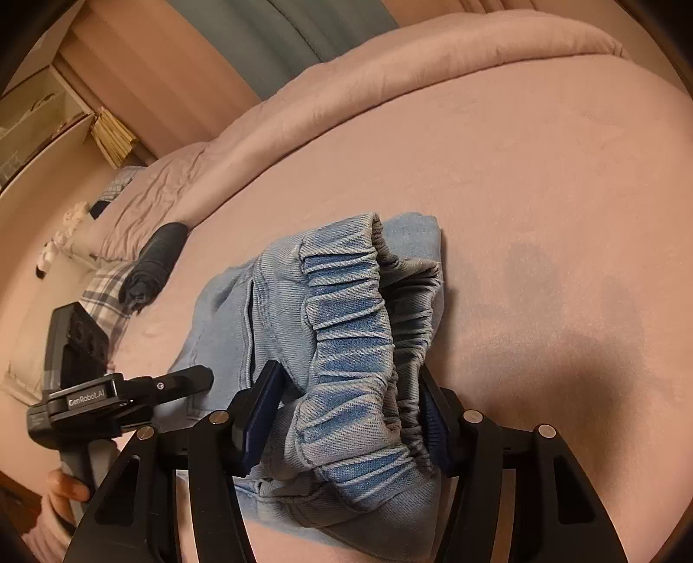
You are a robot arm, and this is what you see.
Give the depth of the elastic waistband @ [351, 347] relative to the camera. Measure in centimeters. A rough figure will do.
The distance from the camera to the elastic waistband @ [351, 347] is 9 cm.

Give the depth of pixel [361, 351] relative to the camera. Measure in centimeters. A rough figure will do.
Looking through the camera, pixel [361, 351] is about 8 cm away.

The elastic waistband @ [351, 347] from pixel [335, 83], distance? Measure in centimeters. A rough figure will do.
Going straight from the elastic waistband @ [351, 347] to pixel [335, 83] covers 45 cm.

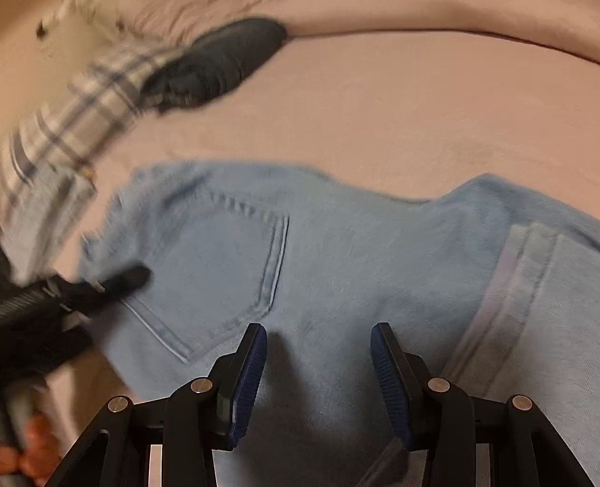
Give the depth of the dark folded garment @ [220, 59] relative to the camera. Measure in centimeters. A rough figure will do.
The distance from the camera to the dark folded garment @ [220, 59] is 34 cm.

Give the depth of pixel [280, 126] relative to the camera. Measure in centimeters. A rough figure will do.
Looking through the camera, pixel [280, 126] is about 26 cm away.

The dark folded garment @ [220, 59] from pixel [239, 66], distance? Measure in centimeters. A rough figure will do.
Going straight from the dark folded garment @ [220, 59] to pixel [239, 66] covers 3 cm.

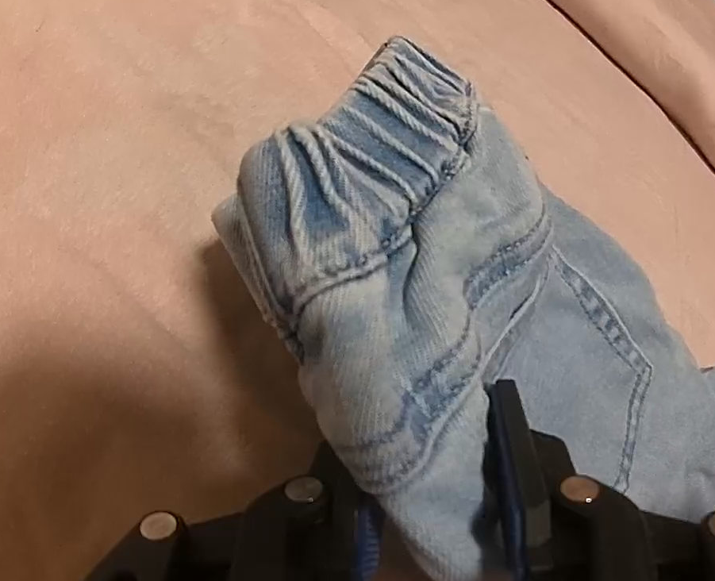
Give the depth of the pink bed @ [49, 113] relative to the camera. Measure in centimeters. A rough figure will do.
The distance from the camera to the pink bed @ [49, 113] is 15 cm.

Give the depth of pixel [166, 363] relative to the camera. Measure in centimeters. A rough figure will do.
Looking through the camera, pixel [166, 363] is about 14 cm away.

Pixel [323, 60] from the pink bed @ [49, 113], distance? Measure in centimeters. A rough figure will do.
Going straight from pixel [323, 60] to the pink bed @ [49, 113] covers 13 cm.

